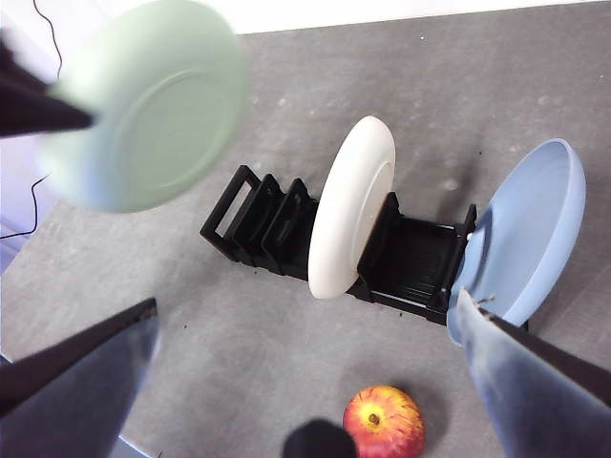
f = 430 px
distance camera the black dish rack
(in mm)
Roughly 513 mm.
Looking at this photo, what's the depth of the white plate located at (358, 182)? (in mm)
It's about 377 mm away.
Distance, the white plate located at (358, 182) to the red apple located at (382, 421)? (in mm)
Around 212 mm, point to point.
